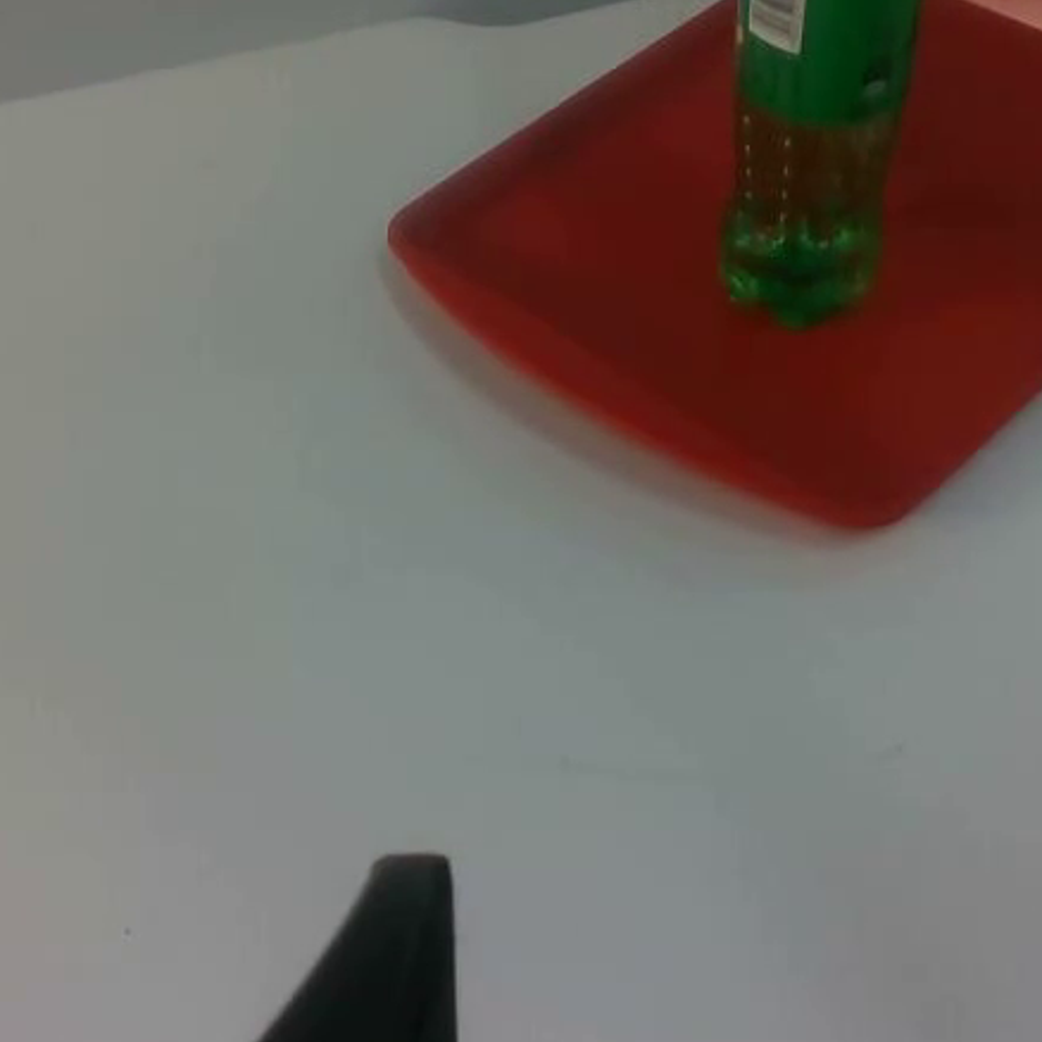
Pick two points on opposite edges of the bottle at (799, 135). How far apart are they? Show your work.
True span ≈ 5.5 cm
Edge pixels: (738, 132), (892, 142)
Span in the image = √((892 - 738)² + (142 - 132)²) = 154 px
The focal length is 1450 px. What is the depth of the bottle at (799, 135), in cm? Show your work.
Depth = focal length · true span / span in the image = 1450 · 5.5 / 154 = 51.8 cm
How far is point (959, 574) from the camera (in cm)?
50.0
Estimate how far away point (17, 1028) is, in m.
0.41
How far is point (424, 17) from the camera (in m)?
0.75
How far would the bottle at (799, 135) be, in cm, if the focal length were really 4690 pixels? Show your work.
Depth = focal length · true span / span in the image = 4690 · 5.5 / 154 = 167.5 cm
